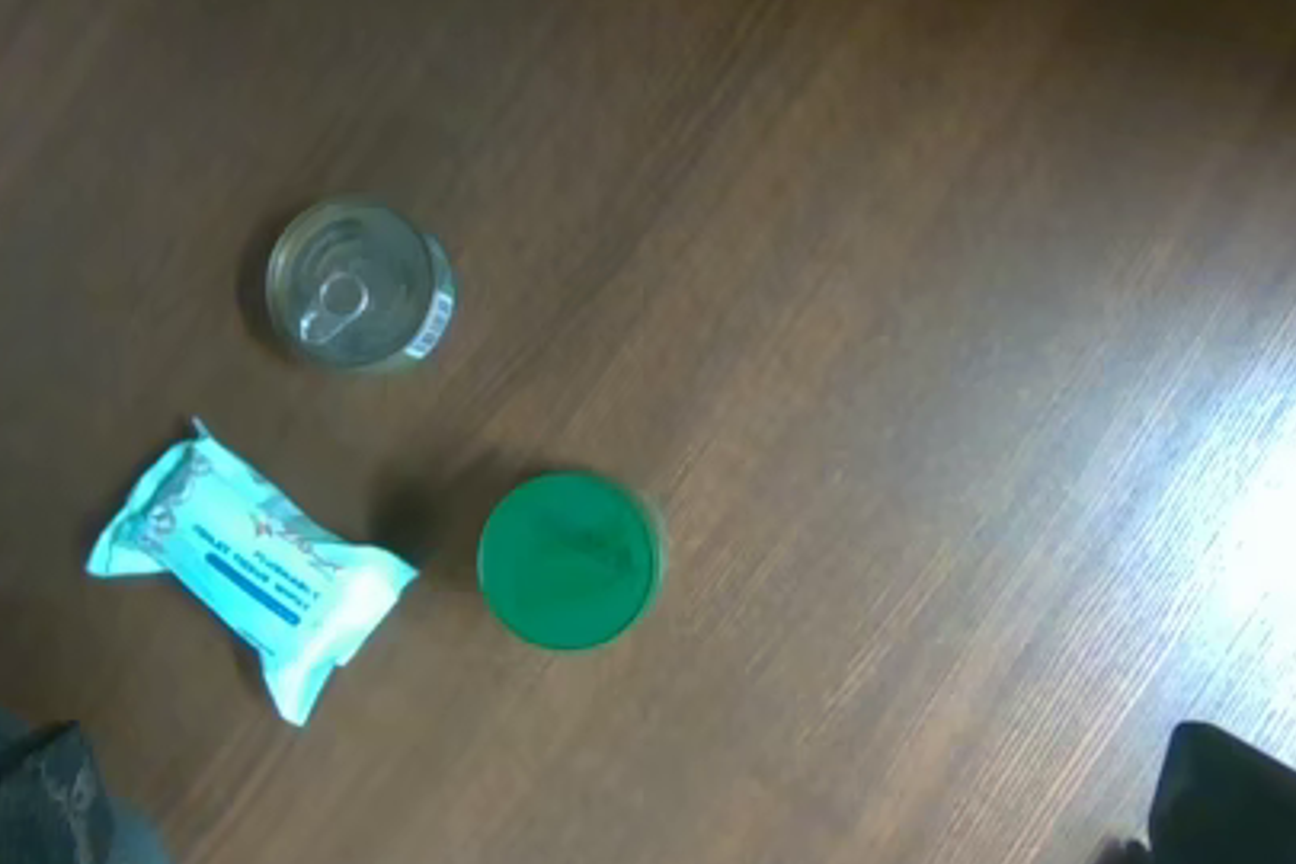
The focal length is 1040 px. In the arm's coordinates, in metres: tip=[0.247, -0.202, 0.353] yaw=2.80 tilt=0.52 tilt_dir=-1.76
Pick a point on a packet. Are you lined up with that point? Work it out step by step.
Packet: pixel (299, 587)
Spot straight below the gripper: (710, 548)
Gap right in the picture ≈ -0.171 m
Gap up in the picture ≈ -0.017 m
Picture right, in the arm's axes = (cos(yaw), sin(yaw)) = (cos(2.80), sin(2.80)) = (-0.942, 0.335)
Picture up, in the arm's axes = (-sin(yaw), cos(yaw)) = (-0.335, -0.942)
Move = gap right * picture right + gap up * picture up = -0.171 * (-0.942, 0.335) + (-0.017) * (-0.335, -0.942) = (0.167, -0.041) m
Goal = tip + move = (0.247, -0.202) + (0.167, -0.041) = (0.414, -0.243) m
Distance to move = sqrt(0.167^2 + (-0.041)^2) = 0.172 m
Lined up (within 0.02 m)? 0.172 >= 0.02, so no
